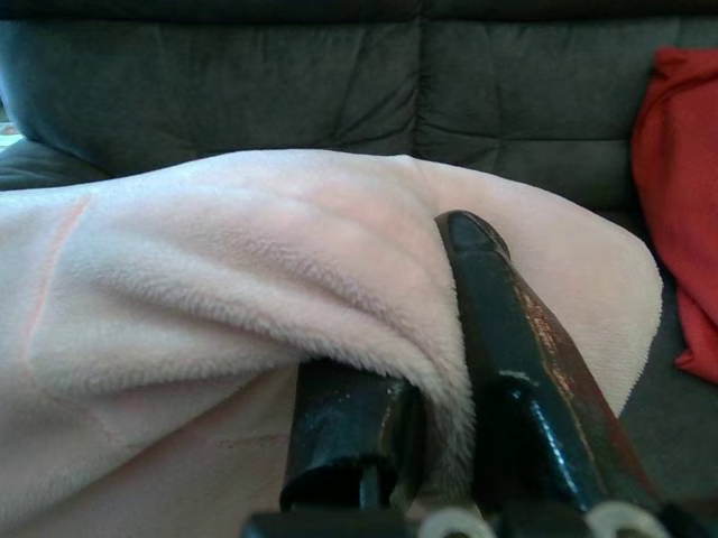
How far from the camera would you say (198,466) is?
81mm

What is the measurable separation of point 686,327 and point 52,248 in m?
0.659

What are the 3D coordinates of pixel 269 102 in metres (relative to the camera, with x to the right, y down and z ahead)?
(-0.141, -0.251, 0.726)

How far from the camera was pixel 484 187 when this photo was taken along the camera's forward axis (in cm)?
11.1

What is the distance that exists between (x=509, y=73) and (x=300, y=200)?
804 millimetres

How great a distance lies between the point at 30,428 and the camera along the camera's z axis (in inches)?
2.78

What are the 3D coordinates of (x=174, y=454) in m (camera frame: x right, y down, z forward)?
(-0.033, 0.035, 0.079)

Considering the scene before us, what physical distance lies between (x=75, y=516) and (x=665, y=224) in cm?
77.4

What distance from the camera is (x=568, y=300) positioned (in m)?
0.088

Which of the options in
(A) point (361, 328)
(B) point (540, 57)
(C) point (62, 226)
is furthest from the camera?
(B) point (540, 57)

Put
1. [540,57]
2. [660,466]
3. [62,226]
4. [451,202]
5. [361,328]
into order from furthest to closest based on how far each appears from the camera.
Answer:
[540,57]
[660,466]
[451,202]
[62,226]
[361,328]

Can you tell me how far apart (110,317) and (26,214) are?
0.131 feet

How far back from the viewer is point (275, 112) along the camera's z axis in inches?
28.79

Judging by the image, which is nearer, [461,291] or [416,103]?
[461,291]

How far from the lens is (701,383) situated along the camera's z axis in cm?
51.0

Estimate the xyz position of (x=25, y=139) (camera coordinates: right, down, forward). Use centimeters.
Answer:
(-56.9, -20.2, 76.8)

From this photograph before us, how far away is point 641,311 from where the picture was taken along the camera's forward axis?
9.0 cm

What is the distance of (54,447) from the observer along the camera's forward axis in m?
0.072

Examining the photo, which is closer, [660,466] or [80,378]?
[80,378]

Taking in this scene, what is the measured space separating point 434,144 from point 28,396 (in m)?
0.787

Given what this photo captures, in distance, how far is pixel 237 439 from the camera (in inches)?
3.12

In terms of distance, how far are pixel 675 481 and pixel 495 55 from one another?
0.651m

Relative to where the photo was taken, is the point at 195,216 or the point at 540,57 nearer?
the point at 195,216
